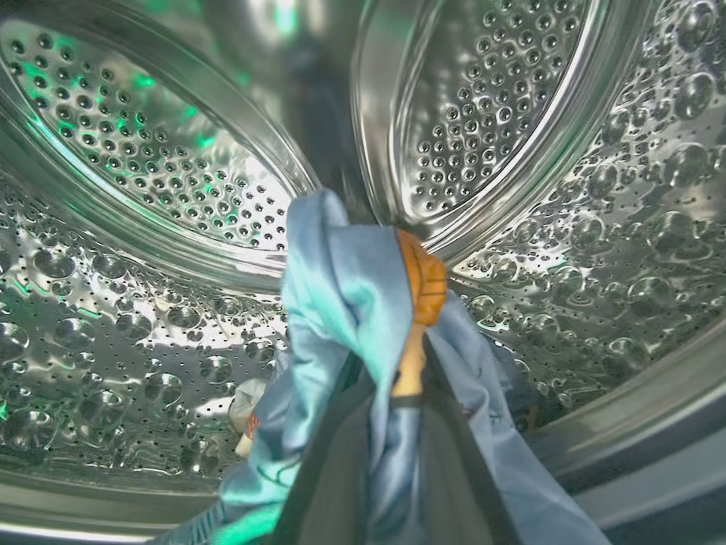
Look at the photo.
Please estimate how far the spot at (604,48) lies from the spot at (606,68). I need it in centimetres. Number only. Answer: 1.3
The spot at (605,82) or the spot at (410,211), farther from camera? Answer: spot at (410,211)
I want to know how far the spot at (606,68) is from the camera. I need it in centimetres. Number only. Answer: 24.5
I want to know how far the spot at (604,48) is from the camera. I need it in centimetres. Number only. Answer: 24.0
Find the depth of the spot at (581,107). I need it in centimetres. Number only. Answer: 26.3
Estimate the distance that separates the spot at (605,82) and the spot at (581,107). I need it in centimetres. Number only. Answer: 2.1
